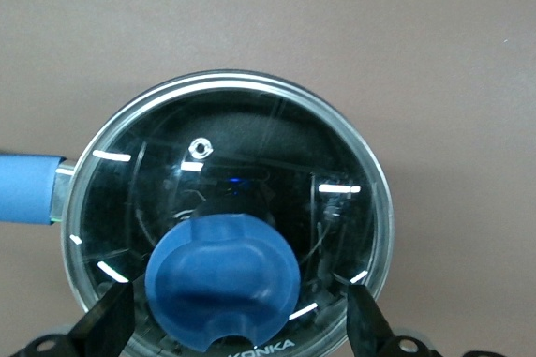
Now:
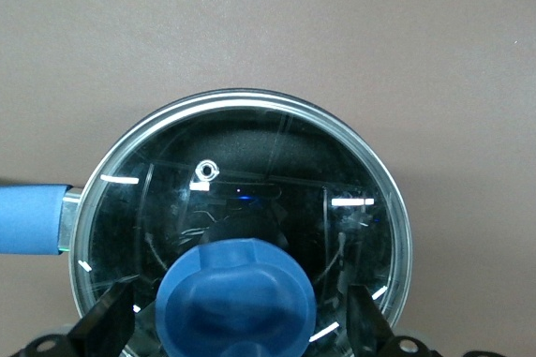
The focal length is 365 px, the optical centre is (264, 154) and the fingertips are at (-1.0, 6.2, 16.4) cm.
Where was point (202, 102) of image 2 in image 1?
[199, 81]
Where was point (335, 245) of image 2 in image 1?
[320, 226]
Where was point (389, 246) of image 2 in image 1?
[371, 232]
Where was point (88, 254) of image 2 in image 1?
[80, 225]
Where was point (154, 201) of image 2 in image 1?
[147, 176]
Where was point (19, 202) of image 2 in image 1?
[12, 171]
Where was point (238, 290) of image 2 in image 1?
[226, 262]
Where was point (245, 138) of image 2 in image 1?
[238, 120]
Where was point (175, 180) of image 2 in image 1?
[169, 155]
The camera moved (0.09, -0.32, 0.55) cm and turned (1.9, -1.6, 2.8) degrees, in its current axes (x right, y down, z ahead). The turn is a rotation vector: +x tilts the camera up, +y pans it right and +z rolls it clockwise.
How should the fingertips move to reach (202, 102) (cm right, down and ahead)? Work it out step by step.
Match in image 1: (199, 81)
Lens distortion: small
Corrected for the turn = (199, 81) rotated by (-1.9, 1.6, -2.8) degrees = (207, 97)
Disparity in x = 207 − 202 = 5 px, too small to triangulate
Depth by eye ≈ 17.1 cm
Right of the camera = (x − centre x) × depth ÷ focal length = (202 − 264) × 17.1 ÷ 365 = -2.9 cm
Down from the camera = (y − centre y) × depth ÷ focal length = (102 − 154) × 17.1 ÷ 365 = -2.4 cm
From the fingertips = (right, down, depth) − fingertips = (-2.9, -2.4, 17.1) − (-1.0, 6.2, 16.4) = (-1.9, -8.6, 0.7) cm
Between the fingers? no
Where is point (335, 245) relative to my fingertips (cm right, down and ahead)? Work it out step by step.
Match in image 1: (320, 226)
Lens distortion: small
Corrected for the turn = (320, 226) rotated by (-1.9, 1.6, -2.8) degrees = (335, 236)
Disparity in y = 236 − 245 = -9 px, too small to triangulate
Depth by eye ≈ 18.5 cm
Right of the camera = (x − centre x) × depth ÷ focal length = (335 − 264) × 18.5 ÷ 365 = 3.6 cm
Down from the camera = (y − centre y) × depth ÷ focal length = (245 − 154) × 18.5 ÷ 365 = 4.6 cm
From the fingertips = (right, down, depth) − fingertips = (3.6, 4.6, 18.5) − (-1.0, 6.2, 16.4) = (4.6, -1.6, 2.1) cm
Between the fingers? no
